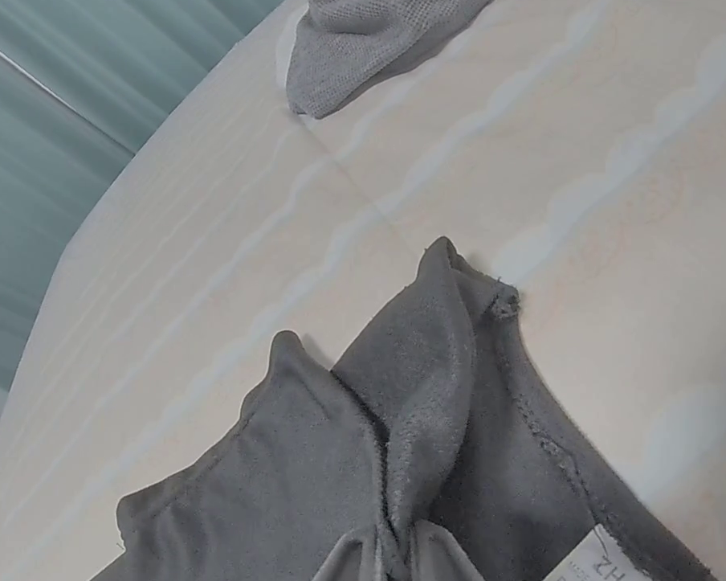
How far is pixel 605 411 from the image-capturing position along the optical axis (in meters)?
0.095

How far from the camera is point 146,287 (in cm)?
37.3

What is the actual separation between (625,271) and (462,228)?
6.5cm

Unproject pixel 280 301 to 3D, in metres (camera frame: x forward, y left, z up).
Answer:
(0.213, 0.042, -0.006)

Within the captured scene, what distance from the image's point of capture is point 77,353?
442 mm

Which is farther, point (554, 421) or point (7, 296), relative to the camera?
point (7, 296)

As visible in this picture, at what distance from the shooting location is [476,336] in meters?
0.118

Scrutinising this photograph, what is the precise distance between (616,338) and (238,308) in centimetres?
19.5

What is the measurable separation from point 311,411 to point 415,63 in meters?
0.229

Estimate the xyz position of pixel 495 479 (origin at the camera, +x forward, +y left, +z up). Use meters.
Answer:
(0.094, -0.033, -0.047)

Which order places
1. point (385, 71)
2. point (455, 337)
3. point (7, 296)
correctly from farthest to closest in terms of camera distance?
point (7, 296), point (385, 71), point (455, 337)

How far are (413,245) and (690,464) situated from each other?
12.5cm

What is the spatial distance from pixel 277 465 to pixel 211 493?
0.127 feet

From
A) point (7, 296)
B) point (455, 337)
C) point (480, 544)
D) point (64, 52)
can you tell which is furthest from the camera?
point (7, 296)

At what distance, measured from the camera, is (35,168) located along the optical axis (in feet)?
4.446

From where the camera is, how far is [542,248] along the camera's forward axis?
0.434ft

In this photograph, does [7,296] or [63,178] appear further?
[7,296]

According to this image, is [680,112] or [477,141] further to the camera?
[477,141]

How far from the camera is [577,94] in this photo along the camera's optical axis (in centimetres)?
15.7

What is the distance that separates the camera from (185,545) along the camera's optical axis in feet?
0.465

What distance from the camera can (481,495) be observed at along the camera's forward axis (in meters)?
0.093

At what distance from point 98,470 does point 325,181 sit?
0.252 meters

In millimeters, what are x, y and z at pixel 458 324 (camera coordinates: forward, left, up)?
(117, -28, -10)
